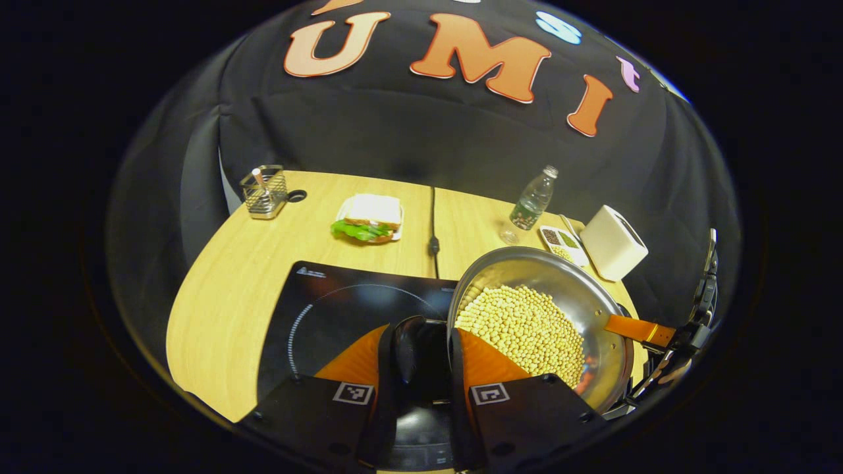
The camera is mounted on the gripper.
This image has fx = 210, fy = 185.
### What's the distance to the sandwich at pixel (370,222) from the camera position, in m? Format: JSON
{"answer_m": 0.371}

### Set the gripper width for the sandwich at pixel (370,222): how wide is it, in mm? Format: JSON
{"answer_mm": 105}

